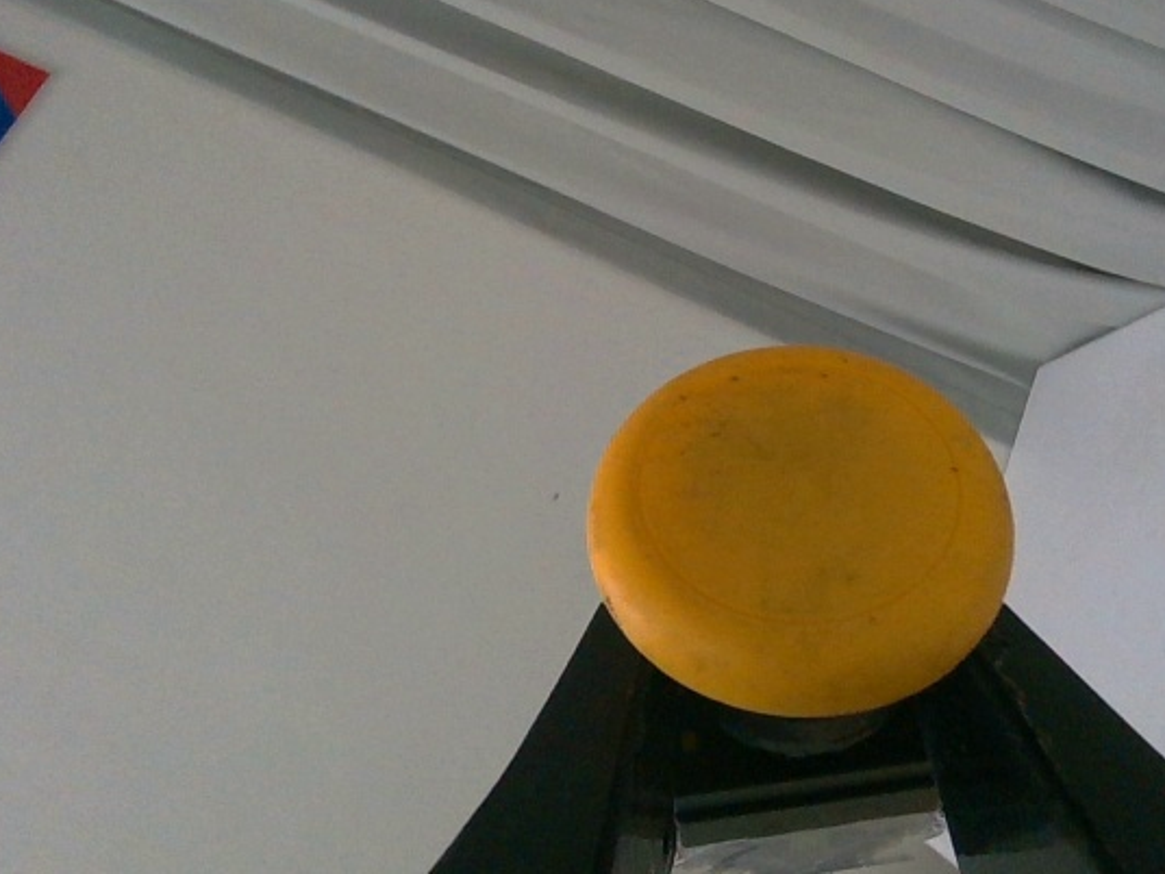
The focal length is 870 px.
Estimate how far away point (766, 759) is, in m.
0.079
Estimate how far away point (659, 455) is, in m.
0.074
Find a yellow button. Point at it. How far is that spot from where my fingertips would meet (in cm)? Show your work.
Where the fingertips would meet: pixel (749, 557), depth ≈ 10.0 cm
Yellow button: pixel (800, 527), depth ≈ 7.0 cm
Ahead = object depth − fingertip depth = 7.0 − 10.0 = -3.0 cm
Right of the fingertips ≈ 0.2 cm
Down from the fingertips ≈ -0.9 cm
Straight-line distance = √(ahead² + right² + down²) = √((-3.0)² + 0.2² + (-0.9)²) = 3.1 cm
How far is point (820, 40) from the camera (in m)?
0.517
